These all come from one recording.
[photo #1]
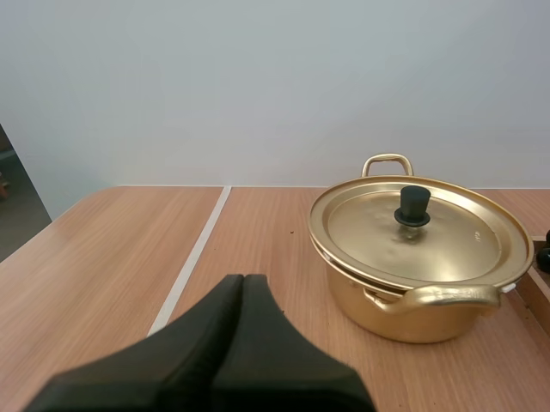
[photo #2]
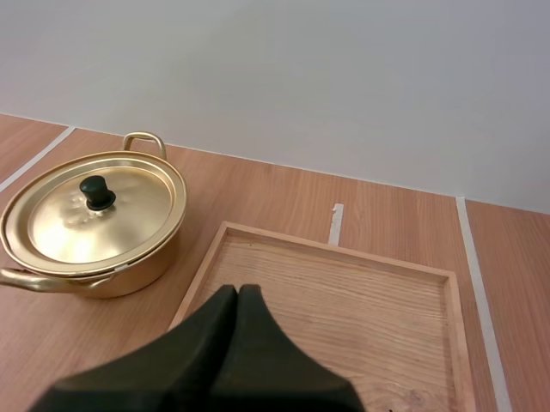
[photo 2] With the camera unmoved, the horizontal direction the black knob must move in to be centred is right.
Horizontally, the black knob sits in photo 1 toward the right.
